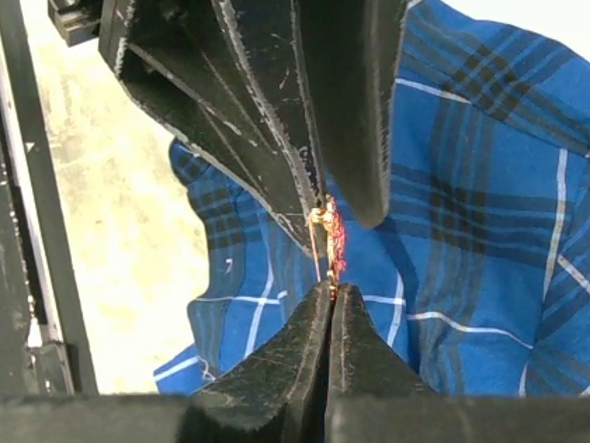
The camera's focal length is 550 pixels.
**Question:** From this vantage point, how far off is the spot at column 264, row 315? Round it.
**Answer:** ~12 inches

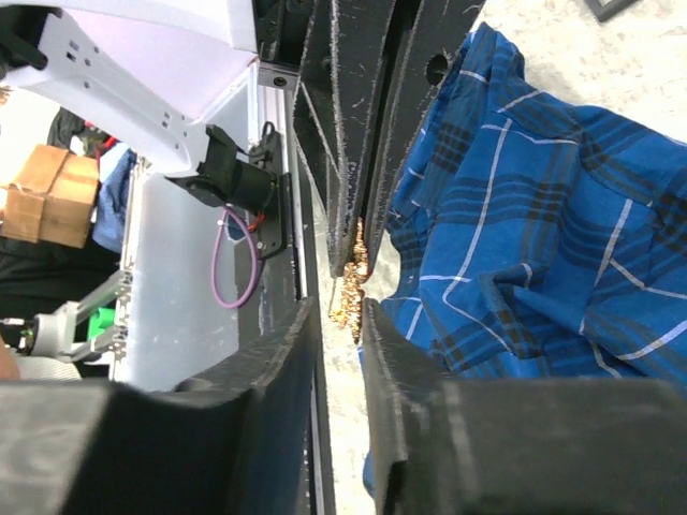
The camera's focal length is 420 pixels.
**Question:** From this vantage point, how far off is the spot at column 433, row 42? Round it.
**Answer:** ~5 inches

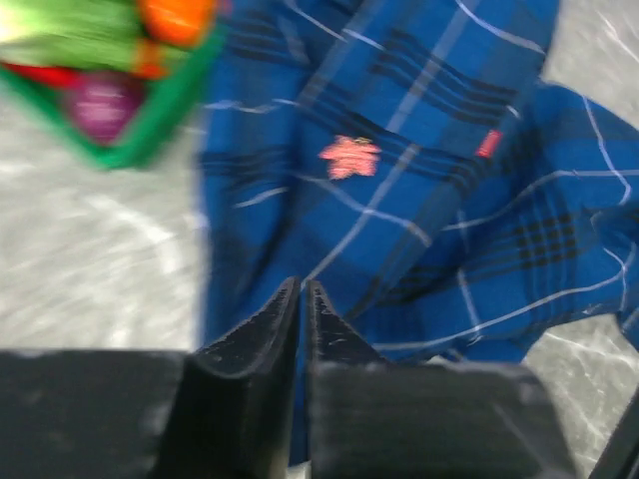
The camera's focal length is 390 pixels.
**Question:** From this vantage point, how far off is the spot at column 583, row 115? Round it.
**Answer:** ~13 inches

